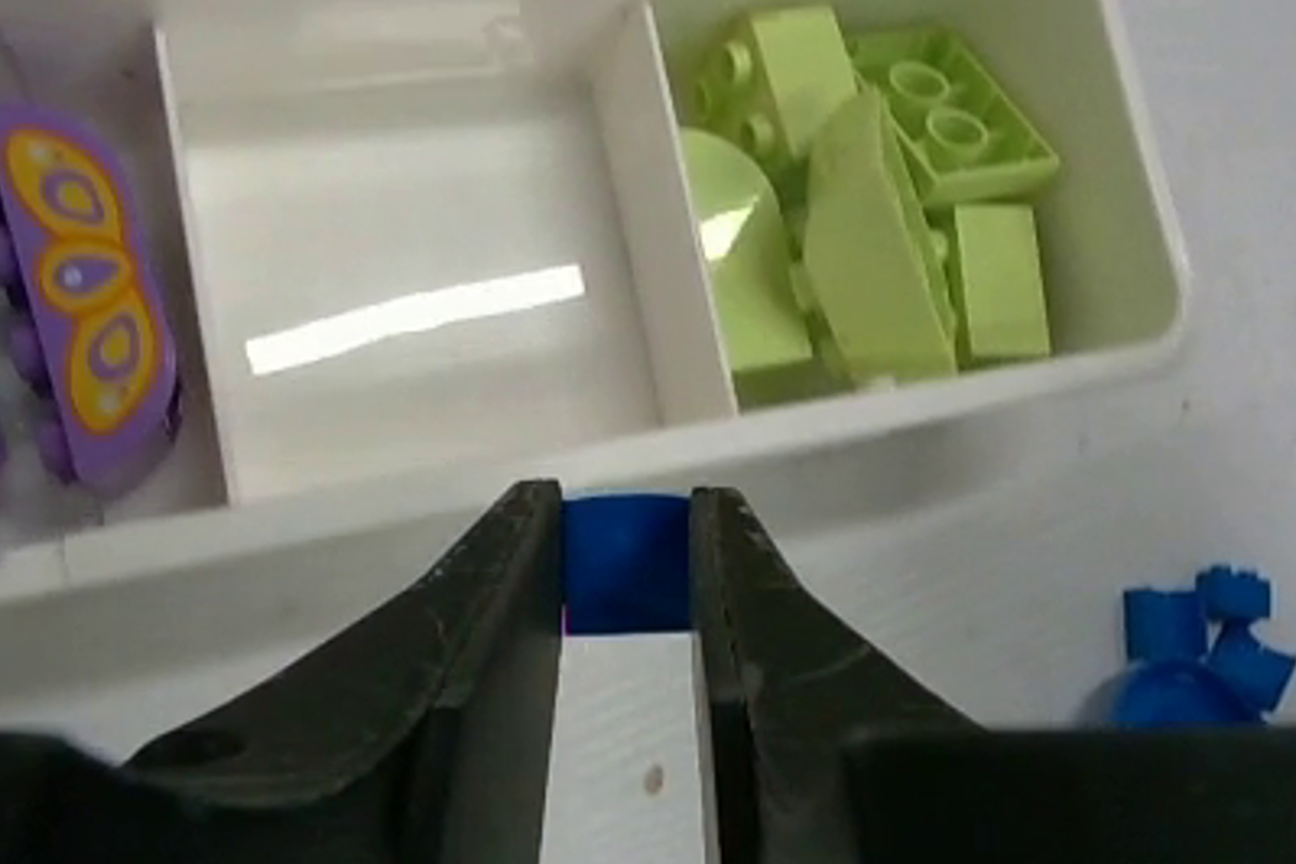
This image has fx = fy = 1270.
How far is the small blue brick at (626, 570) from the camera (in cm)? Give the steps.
Real size ≈ 1.6 cm
Edges: (626, 495), (626, 635)
Size in pixels = 635 - 495 = 140 px
Distance from the camera = focal length * real size / size in pixels = 1270 * 1.6 / 140 = 14.5 cm
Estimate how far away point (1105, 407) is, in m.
0.30
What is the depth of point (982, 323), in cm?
25.4
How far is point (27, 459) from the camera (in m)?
0.22
